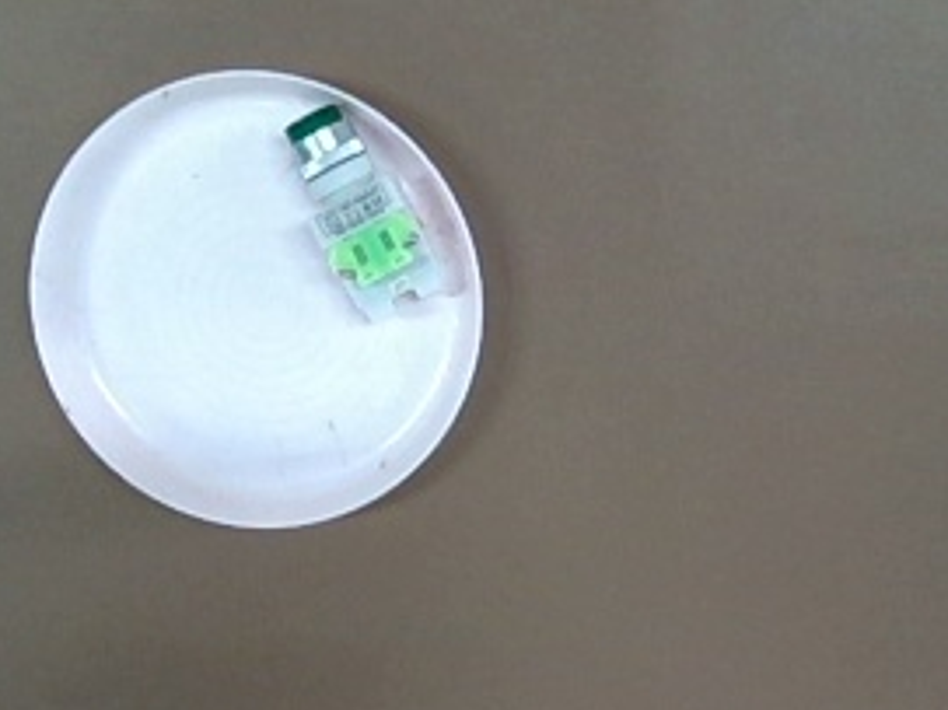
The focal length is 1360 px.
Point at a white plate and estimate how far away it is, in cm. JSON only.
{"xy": [215, 365], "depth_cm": 57.1}
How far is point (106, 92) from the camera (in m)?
0.55
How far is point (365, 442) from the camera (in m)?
0.57
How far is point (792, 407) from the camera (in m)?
0.56
